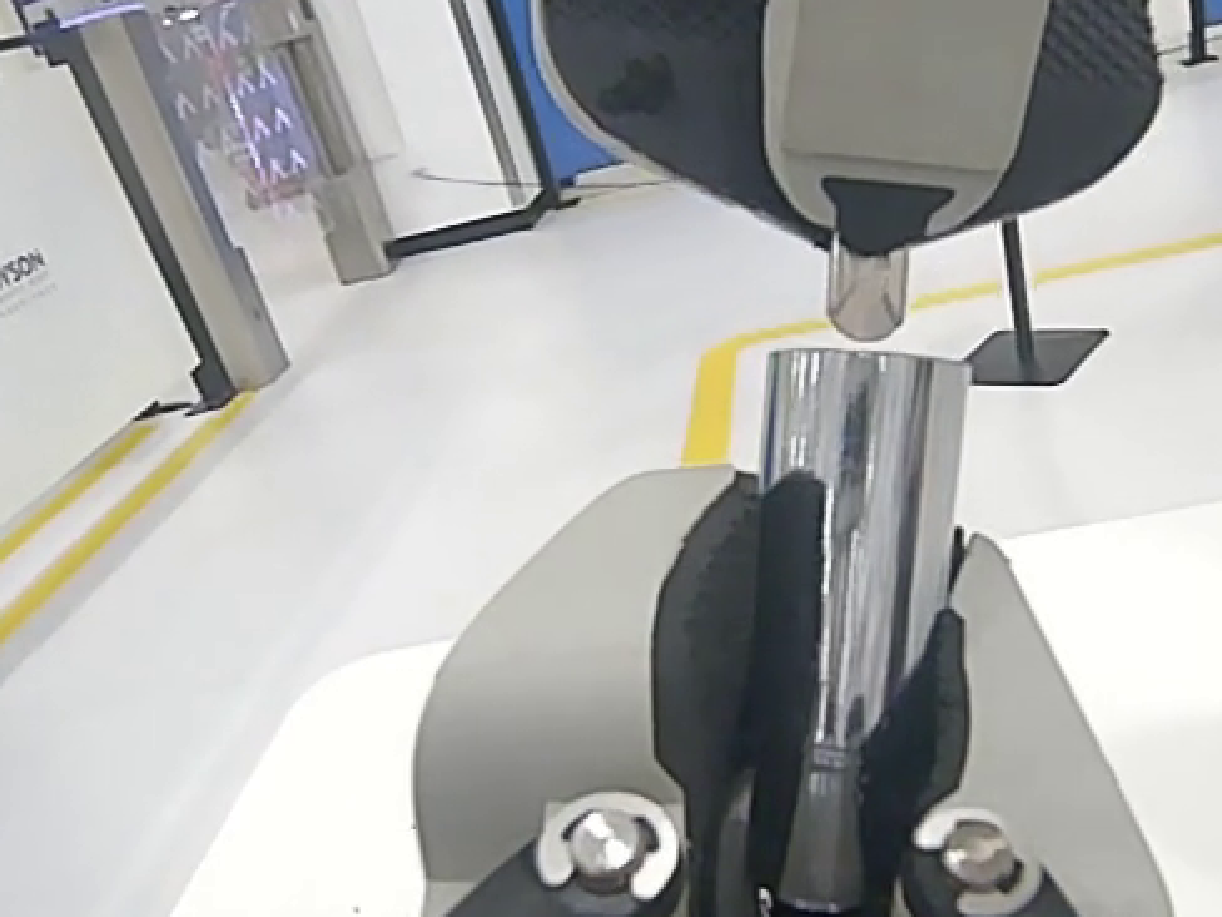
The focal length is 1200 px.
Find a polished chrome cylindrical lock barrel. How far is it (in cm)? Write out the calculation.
Pixel: (862, 477)
Opposite edges: (823, 915), (868, 348)
Span in pixels = √((868 − 823)² + (915 − 348)²) = 569 px
Real span ≈ 5.2 cm
Distance = focal length × real span / span in pixels = 1200 × 5.2 / 569 = 11.0 cm
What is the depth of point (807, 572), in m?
0.112
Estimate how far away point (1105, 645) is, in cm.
58.1
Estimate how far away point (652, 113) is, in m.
0.115
